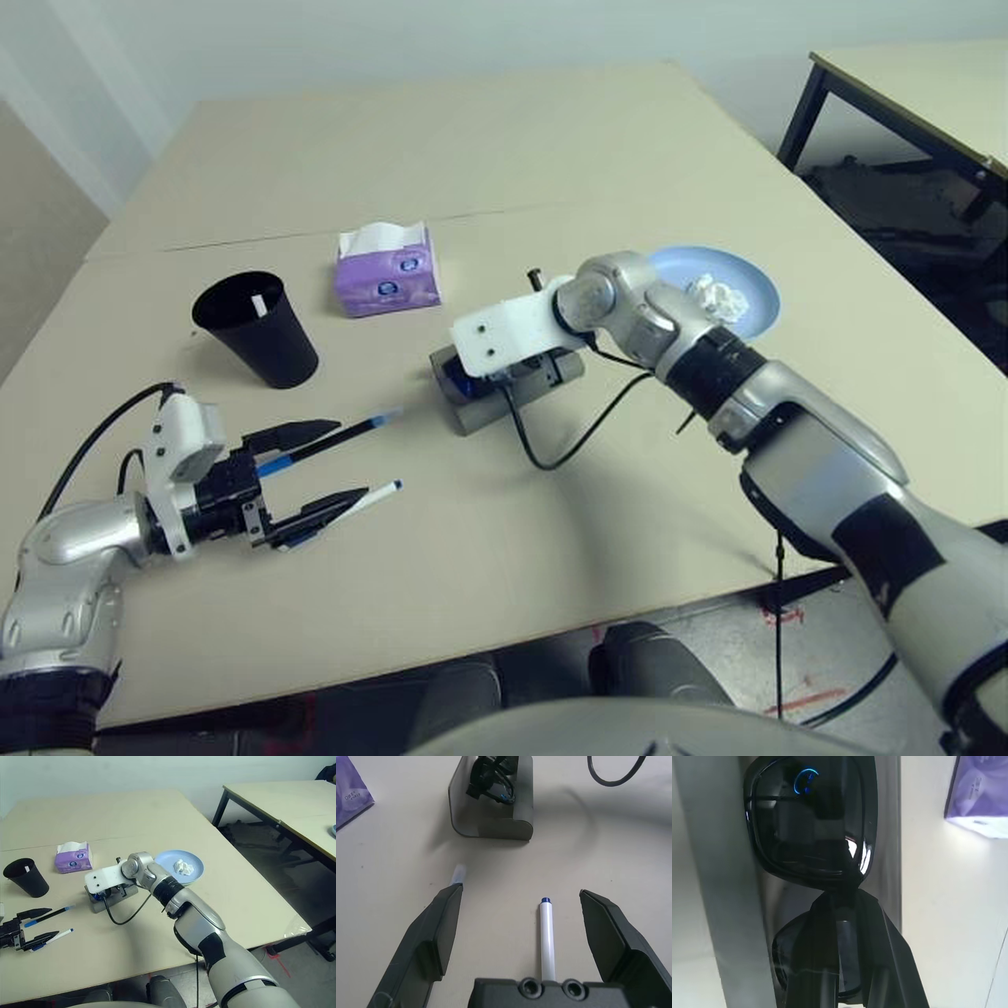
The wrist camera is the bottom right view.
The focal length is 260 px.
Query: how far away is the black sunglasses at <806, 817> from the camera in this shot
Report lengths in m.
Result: Measured from the camera, the black sunglasses at <806, 817> is 0.112 m away.
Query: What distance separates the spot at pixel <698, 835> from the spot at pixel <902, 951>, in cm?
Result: The real-world distance between the spot at pixel <698, 835> and the spot at pixel <902, 951> is approximately 10.8 cm.
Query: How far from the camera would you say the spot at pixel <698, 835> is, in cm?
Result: The range from the camera to the spot at pixel <698, 835> is 12.4 cm.
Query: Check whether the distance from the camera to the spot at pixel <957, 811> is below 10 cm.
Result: No
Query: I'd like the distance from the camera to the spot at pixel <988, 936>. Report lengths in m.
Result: The spot at pixel <988, 936> lies at roughly 0.327 m from the camera.
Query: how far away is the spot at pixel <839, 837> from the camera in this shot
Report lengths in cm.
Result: The spot at pixel <839, 837> sits 11.6 cm from the camera.
